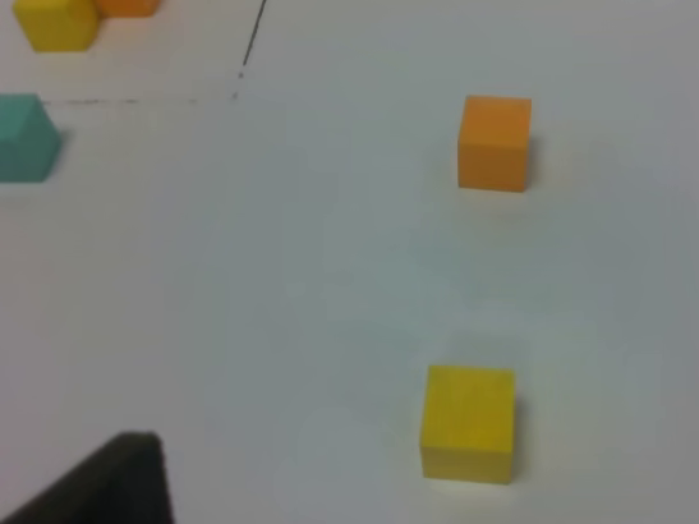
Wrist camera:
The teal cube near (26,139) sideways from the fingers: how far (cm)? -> Left: 21.1cm.
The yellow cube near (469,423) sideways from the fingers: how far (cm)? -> Right: 2.6cm.
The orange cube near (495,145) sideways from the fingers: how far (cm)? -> Right: 5.1cm.
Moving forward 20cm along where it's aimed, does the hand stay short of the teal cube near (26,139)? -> Yes.
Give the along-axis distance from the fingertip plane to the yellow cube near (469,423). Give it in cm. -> 16.5cm.
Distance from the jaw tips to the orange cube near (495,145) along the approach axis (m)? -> 0.303m.
